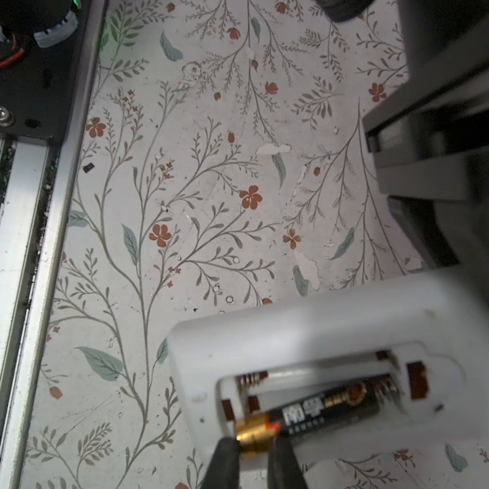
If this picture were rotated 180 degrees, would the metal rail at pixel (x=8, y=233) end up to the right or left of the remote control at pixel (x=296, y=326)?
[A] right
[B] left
[A] right
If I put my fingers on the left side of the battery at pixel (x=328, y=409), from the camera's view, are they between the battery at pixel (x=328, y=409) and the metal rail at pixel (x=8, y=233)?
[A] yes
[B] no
[A] yes
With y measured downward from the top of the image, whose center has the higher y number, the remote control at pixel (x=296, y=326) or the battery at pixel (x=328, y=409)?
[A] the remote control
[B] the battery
[B] the battery
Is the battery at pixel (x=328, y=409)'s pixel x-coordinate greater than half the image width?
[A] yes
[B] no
[A] yes
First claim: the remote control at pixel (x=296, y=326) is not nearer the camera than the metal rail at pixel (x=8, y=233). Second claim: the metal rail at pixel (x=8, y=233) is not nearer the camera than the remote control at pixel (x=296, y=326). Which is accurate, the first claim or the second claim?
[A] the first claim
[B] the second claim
[B] the second claim
